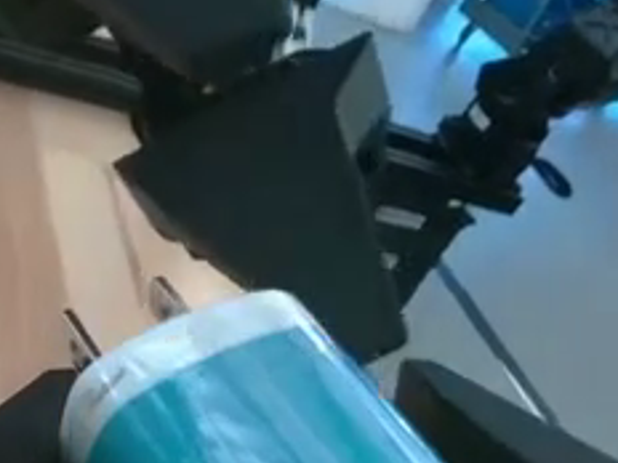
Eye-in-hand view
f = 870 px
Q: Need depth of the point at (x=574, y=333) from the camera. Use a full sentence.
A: The distance from the camera to the point at (x=574, y=333) is 106.6 inches.
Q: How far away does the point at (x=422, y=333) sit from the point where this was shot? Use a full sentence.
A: In this image, the depth of the point at (x=422, y=333) is roughly 90.8 inches.
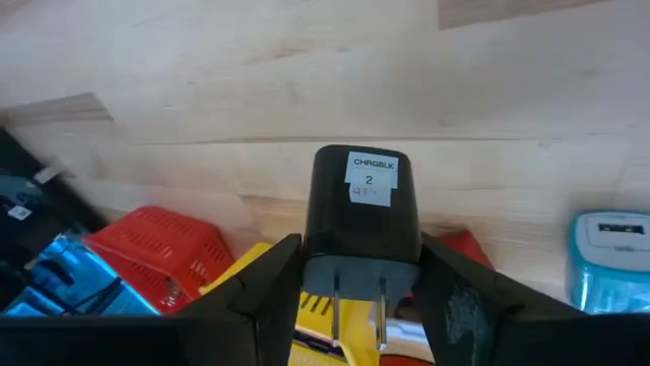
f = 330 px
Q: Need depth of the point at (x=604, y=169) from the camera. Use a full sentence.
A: The distance from the camera to the point at (x=604, y=169) is 4.4 inches.
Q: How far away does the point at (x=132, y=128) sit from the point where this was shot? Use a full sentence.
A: In this image, the depth of the point at (x=132, y=128) is roughly 9.1 inches.
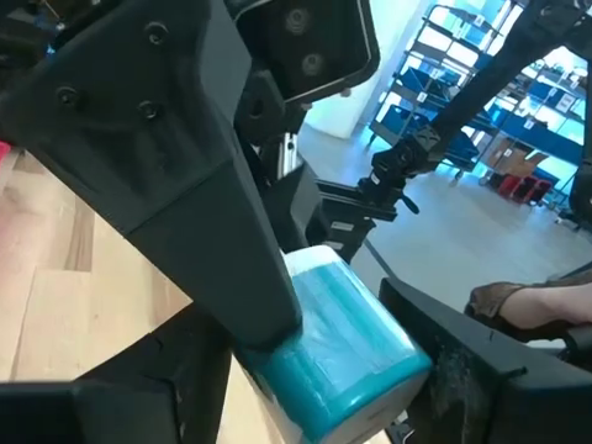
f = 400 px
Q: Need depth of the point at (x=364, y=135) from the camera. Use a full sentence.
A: The distance from the camera to the point at (x=364, y=135) is 170.3 inches.
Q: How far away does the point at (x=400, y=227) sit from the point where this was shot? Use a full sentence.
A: In this image, the depth of the point at (x=400, y=227) is roughly 122.6 inches.
